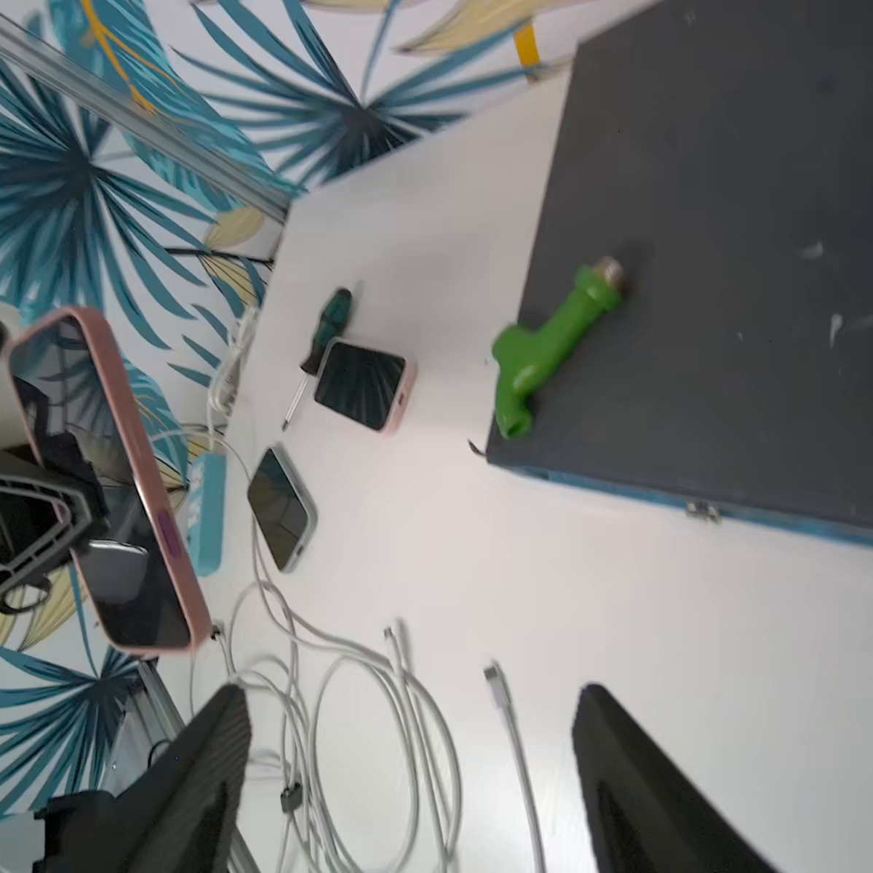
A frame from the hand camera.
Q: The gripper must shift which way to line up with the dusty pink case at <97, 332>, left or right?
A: Left, no doubt.
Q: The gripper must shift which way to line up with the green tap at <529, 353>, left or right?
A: Right, no doubt.
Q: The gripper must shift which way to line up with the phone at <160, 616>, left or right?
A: Left, no doubt.
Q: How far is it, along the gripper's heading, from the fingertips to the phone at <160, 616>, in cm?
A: Estimated 10.5 cm.
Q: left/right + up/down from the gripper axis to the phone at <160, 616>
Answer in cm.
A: Shift 11.7 cm left and 8.7 cm down.
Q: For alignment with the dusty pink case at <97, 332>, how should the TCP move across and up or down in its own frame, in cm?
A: Go 14.0 cm left and 2.7 cm up.
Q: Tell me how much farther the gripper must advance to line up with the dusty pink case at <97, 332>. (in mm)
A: Around 148 mm to go.
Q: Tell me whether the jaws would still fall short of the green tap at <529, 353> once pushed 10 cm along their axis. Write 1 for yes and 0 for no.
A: 1
